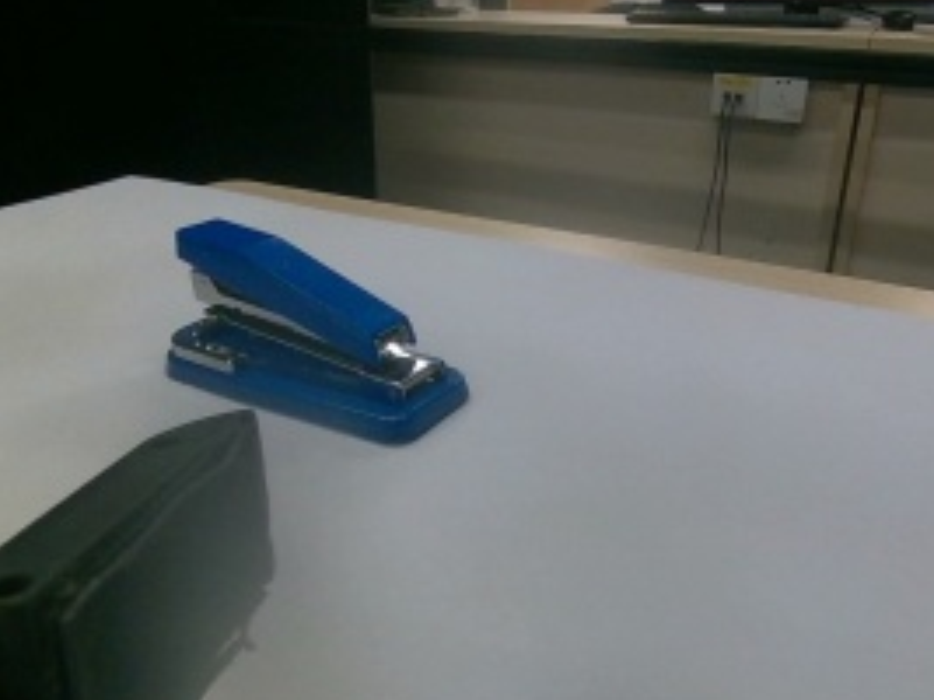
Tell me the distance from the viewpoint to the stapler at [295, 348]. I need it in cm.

30.6 cm.

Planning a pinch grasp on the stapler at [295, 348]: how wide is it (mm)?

60 mm or so.

